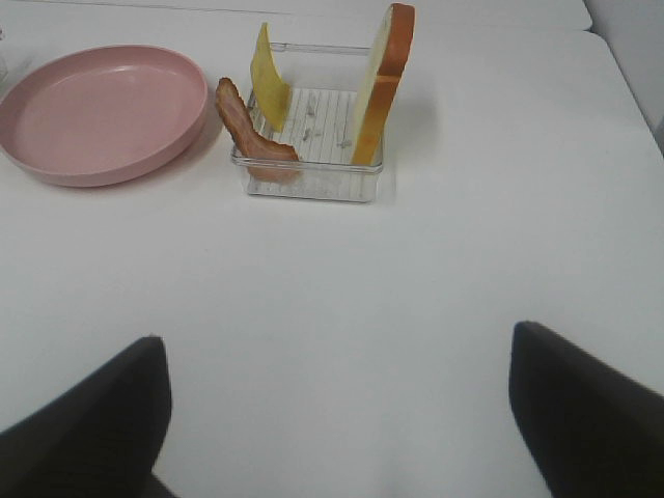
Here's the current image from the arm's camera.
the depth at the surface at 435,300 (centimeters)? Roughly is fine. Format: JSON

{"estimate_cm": 41}

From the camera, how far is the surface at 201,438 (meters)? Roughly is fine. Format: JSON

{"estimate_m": 0.34}

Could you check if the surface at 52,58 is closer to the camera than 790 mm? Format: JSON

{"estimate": true}

